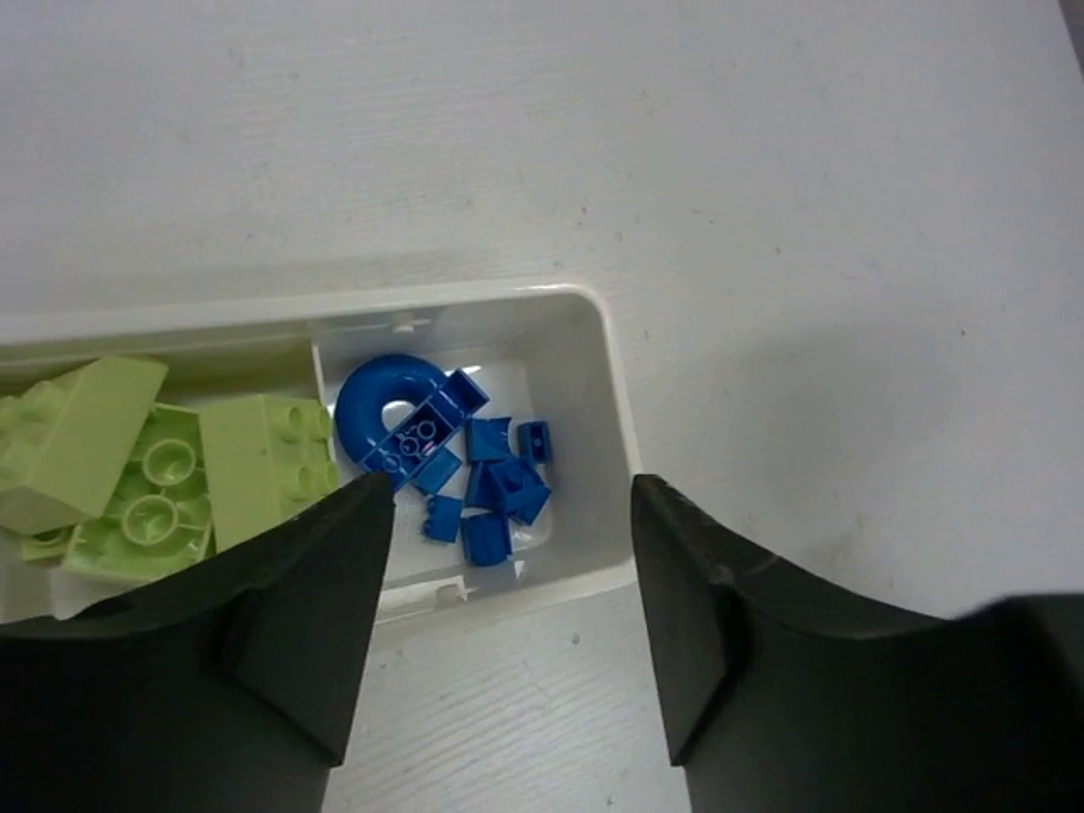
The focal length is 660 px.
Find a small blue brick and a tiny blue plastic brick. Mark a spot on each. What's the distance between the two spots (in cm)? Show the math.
Small blue brick: pixel (446, 508), depth ≈ 23.7 cm
Tiny blue plastic brick: pixel (486, 537), depth ≈ 23.9 cm
Gap in the image plane ≈ 1.8 cm
Depth gap = 23.9 - 23.7 = 0.2 cm
Total distance = √(gap in the image plane² + depth gap²) = √(1.8² + 0.2²) = 1.8 cm
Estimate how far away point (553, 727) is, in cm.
25.2
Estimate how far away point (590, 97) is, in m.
0.293
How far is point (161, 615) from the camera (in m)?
0.071
